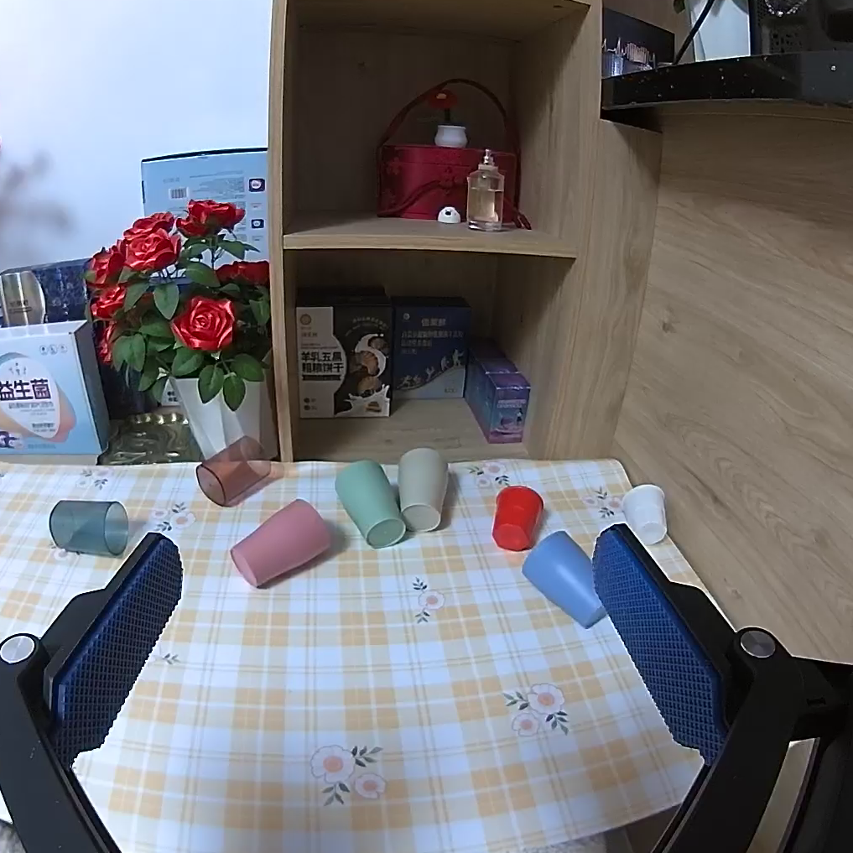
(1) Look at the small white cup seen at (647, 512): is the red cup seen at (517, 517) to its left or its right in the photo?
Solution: left
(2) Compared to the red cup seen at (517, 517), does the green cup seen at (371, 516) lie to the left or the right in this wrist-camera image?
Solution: left
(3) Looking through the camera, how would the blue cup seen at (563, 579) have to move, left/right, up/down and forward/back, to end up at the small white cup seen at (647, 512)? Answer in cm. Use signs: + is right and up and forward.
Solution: 16.2, 4.4, 10.7
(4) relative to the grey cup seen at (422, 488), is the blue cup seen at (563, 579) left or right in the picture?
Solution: right
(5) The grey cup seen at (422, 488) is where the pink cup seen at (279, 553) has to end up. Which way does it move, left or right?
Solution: right
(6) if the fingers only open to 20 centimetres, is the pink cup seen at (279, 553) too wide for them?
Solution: nope
